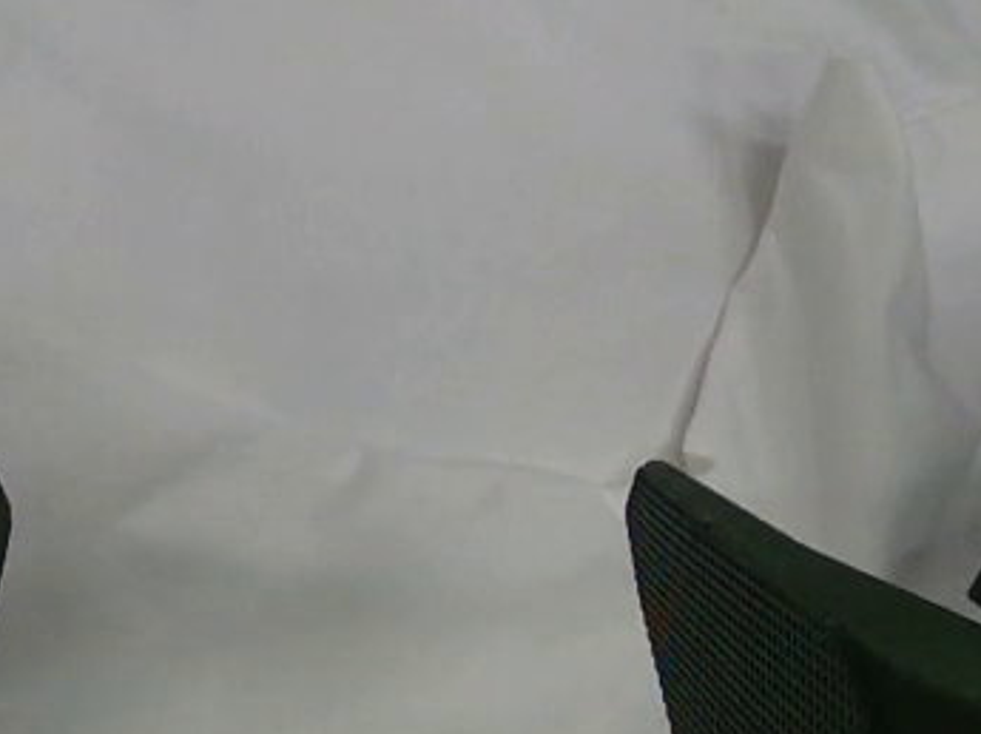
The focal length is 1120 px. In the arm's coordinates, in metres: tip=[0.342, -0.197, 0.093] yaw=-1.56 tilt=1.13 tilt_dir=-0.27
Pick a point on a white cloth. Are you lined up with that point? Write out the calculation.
White cloth: at (220, 95)
Where the gripper would land if it went straight down: (124, 510)
Gap right in the picture ≈ 0.017 m
Gap up in the picture ≈ 0.088 m
Picture right, in the arm's axes = (cos(yaw), sin(yaw)) = (cos(-1.56), sin(-1.56)) = (0.011, -1.000)
Picture up, in the arm's axes = (-sin(yaw), cos(yaw)) = (1.000, 0.011)
Move = gap right × picture right + gap up × picture up = 0.017 × (0.011, -1.000) + 0.088 × (1.000, 0.011) = (0.088, -0.016) m
Goal = tip + move = (0.342, -0.197) + (0.088, -0.016) = (0.430, -0.213) m
Distance to move = √(0.088² + (-0.016)²) = 0.089 m
Lined up (within 0.02 m)? 0.089 ≥ 0.02, so no
